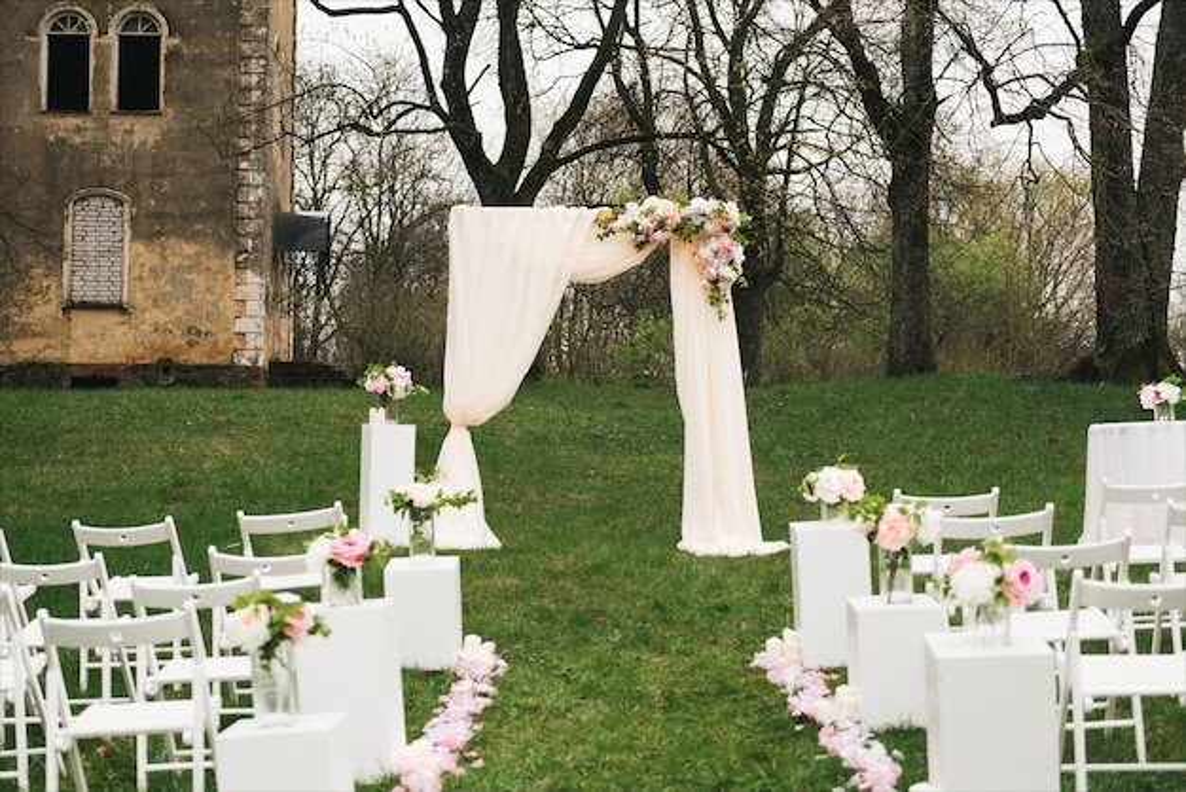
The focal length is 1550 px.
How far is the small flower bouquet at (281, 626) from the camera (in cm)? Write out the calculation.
Opposite edges: (224, 628), (330, 629)
Actual span: about 33.5 cm
Apparent span = sqrt((330 - 224)^2 + (629 - 628)^2) = 106 px
Depth = focal length * actual span / apparent span = 1550 * 33.5 / 106 = 489.9 cm
